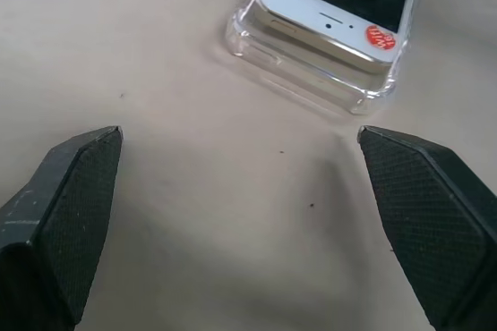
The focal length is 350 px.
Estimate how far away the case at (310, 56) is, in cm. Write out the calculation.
Actual size ≈ 6.0 cm
Opposite edges: (226, 31), (395, 83)
Apparent size = √((395 − 226)² + (83 − 31)²) = 177 px
Distance from the camera = focal length × actual size ÷ apparent size = 350 × 6.0 ÷ 177 = 11.9 cm
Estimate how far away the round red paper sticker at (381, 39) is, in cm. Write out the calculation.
Actual size ≈ 1.0 cm
Opposite edges: (366, 31), (394, 46)
Apparent size = √((394 − 366)² + (46 − 31)²) = 32 px
Distance from the camera = focal length × actual size ÷ apparent size = 350 × 1.0 ÷ 32 = 10.9 cm
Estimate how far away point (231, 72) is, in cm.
12.4
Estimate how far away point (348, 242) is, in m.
0.100
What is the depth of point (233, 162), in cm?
10.8
